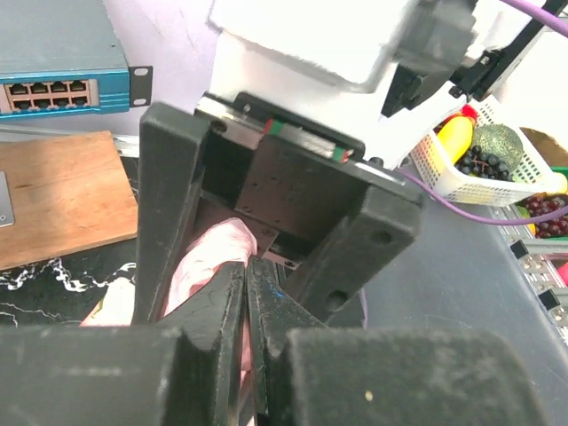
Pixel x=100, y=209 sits 555 millimetres from the camera.
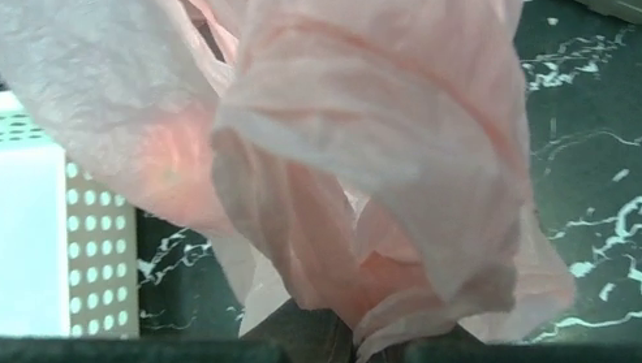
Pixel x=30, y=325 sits 402 millimetres from the camera.
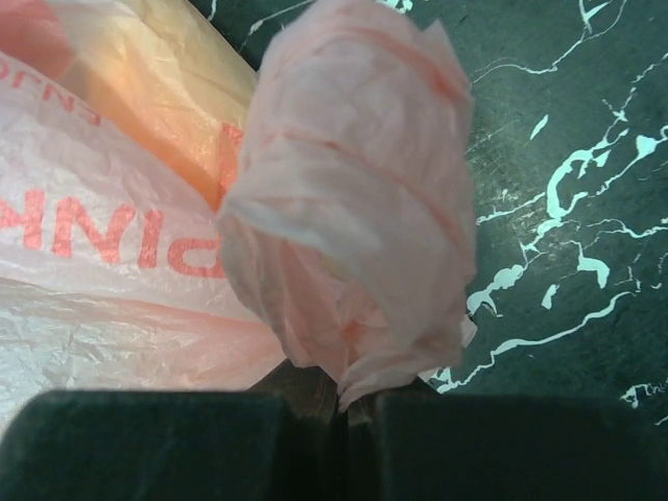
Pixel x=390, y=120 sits 88 millimetres from the camera.
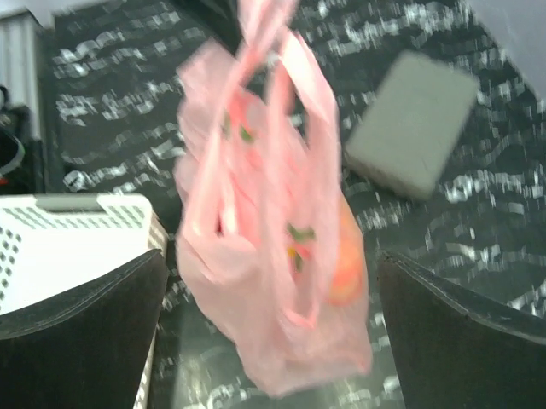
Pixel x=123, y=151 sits 550 millimetres from the camera.
